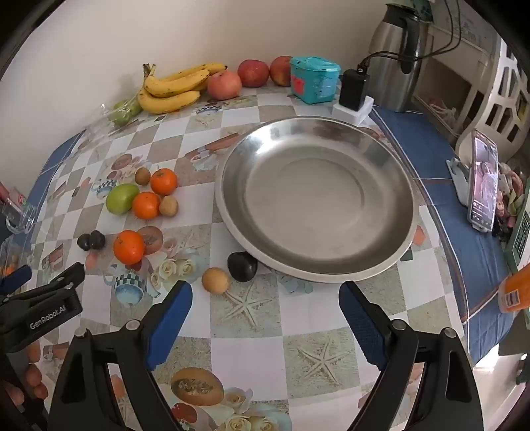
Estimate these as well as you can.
If the orange at <164, 181> swapped spots with whatever lies at the centre of the frame, would the centre item head right or left? left
Were the orange at <164, 181> exchanged with an item placed at the very middle of the picture, in which direction, right or left, would the orange at <164, 181> be carried? right
In top-left-origin pixel coordinates, would checking whether the y of the dark fruit at <241, 264> is below the y of the orange at <164, 181> numerically return true? no
Would a computed width ratio of the dark fruit at <241, 264> over the steel plate at <313, 196> below one be a mistake? no
